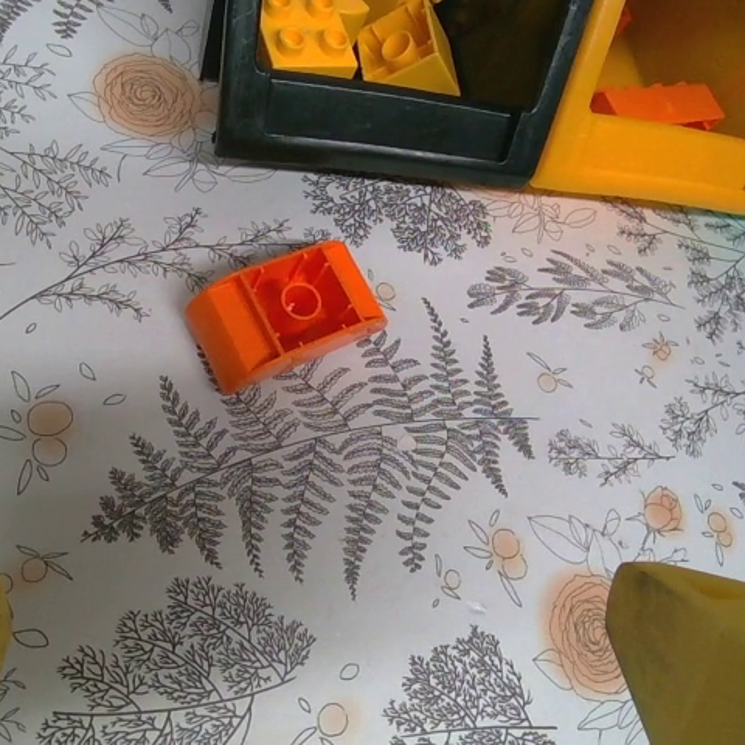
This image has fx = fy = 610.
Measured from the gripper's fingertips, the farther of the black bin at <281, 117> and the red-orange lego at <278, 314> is the black bin.
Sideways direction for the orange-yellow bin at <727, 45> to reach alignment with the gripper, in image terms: left.
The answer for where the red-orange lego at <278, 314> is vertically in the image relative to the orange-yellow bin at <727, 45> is down.
